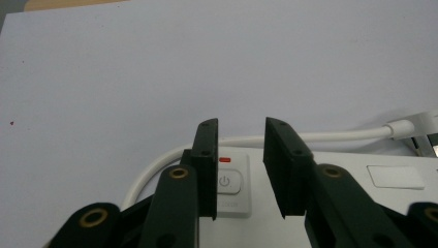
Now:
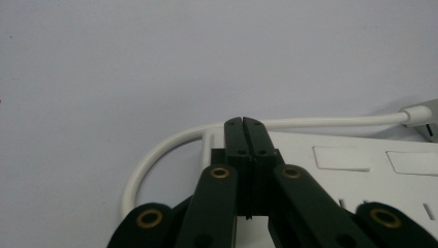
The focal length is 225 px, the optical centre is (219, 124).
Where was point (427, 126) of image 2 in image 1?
[412, 139]
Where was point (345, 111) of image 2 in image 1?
[334, 125]
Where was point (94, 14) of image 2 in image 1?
[98, 37]
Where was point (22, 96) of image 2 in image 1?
[31, 117]
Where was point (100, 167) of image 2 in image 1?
[101, 183]
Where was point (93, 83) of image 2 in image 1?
[96, 103]
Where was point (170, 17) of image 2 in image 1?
[169, 37]
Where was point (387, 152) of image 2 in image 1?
[368, 166]
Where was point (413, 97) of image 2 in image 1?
[402, 110]
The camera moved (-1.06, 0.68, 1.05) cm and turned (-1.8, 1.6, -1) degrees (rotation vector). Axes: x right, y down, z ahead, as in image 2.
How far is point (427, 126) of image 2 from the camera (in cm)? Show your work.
In image 1: (412, 139)
Lens distortion: small
Without the rotation = (412, 139) rotated by (1.8, -1.6, 1) degrees = (401, 135)
Disparity in x = 401 - 427 = -26 px
Pixels from centre = 401 - 219 = 182 px
Depth = (focal length * move right - pixels from centre * move ahead) / disparity = (225 * (-1.06) - 182 * 1.05) / (-26) = (-238.5 - 191.1) / (-26) = -429.6 / (-26) = 16.5 cm
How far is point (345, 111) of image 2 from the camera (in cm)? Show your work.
In image 1: (334, 125)
Lens distortion: small
Without the rotation = (334, 125) rotated by (1.8, -1.6, 1) degrees = (326, 120)
Disparity in x = 326 - 345 = -19 px
Pixels from centre = 326 - 219 = 107 px
Depth = (focal length * move right - pixels from centre * move ahead) / disparity = (225 * (-1.06) - 107 * 1.05) / (-19) = (-238.5 - 112.35) / (-19) = -350.85 / (-19) = 18.5 cm
